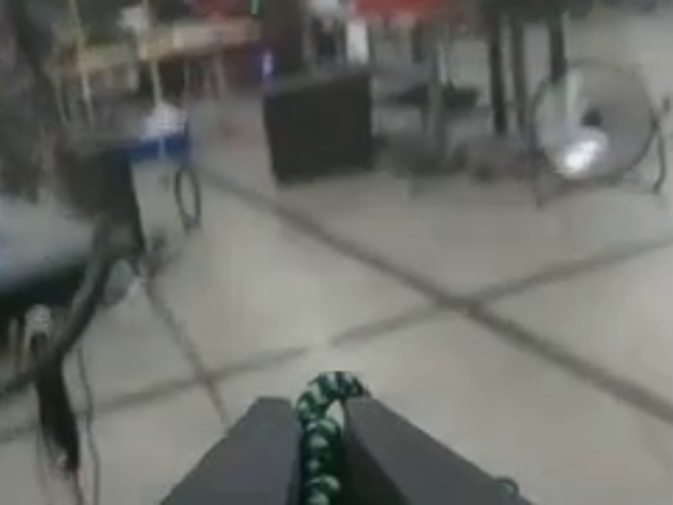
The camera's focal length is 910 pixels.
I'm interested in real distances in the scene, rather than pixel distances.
How far do you reckon the point at column 143, row 121 is from the point at column 484, row 182?
Answer: 171 cm
How far is the point at column 537, row 411 to the point at column 222, row 486?
Answer: 247 cm
Estimate the distance from the camera to the point at column 222, row 486.
Answer: 8 cm
